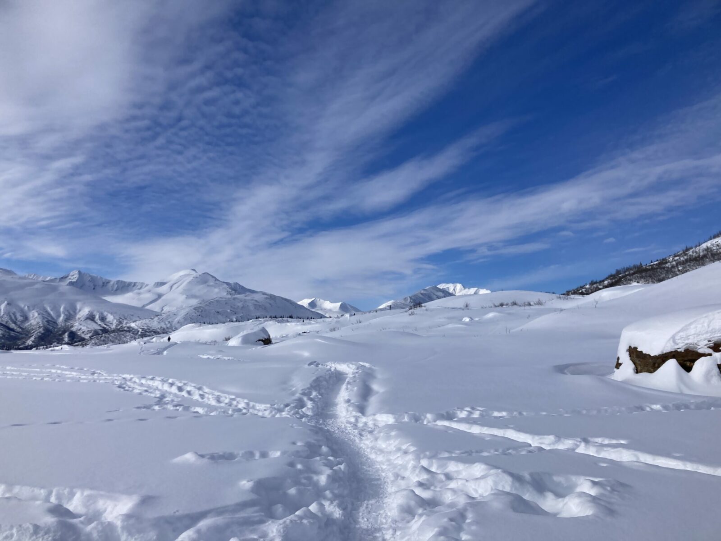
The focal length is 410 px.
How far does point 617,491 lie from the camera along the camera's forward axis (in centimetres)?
390

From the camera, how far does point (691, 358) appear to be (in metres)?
8.08

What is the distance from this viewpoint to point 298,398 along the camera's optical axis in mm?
9414

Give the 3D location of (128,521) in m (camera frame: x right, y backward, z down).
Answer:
(-2.02, -3.53, 2.18)

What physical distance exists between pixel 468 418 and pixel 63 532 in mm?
5748

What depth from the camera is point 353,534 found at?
3.90 m

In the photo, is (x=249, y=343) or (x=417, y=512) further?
(x=249, y=343)

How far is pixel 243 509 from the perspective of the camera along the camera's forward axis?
387cm

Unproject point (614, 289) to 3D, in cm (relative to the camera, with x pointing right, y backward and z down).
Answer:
(2095, -3350, 158)

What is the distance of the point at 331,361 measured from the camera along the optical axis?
48.9ft

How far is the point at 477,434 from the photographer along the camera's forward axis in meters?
6.24

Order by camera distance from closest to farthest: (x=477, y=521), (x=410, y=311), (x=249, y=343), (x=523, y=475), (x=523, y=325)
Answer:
(x=477, y=521) → (x=523, y=475) → (x=523, y=325) → (x=249, y=343) → (x=410, y=311)

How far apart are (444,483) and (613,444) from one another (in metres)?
2.41

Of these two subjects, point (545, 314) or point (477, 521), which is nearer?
point (477, 521)

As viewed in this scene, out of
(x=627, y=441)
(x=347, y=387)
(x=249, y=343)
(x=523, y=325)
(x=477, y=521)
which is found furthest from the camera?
(x=249, y=343)

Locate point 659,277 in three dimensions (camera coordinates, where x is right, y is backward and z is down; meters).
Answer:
(48.67, -66.31, 1.14)

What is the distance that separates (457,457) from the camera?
5254 millimetres

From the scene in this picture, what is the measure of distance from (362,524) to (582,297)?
37023 mm

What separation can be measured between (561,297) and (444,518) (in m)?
40.1

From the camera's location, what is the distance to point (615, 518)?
340cm

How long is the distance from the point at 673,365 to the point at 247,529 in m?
8.68

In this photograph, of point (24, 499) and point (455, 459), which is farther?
point (455, 459)

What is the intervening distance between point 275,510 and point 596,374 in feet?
31.3
